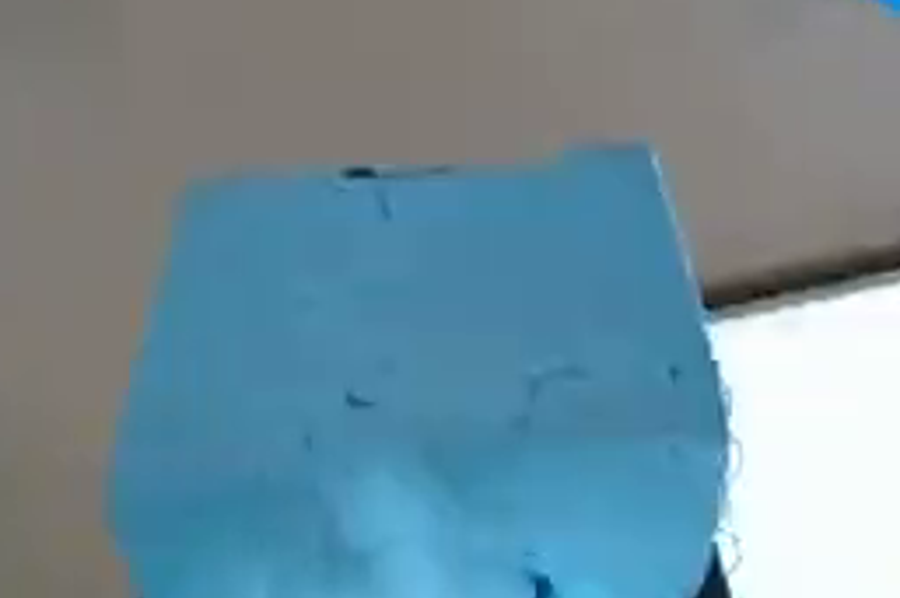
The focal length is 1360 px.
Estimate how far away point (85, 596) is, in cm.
43.0
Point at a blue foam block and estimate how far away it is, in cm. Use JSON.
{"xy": [418, 491], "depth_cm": 12.6}
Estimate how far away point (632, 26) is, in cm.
36.4
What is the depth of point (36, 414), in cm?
39.6
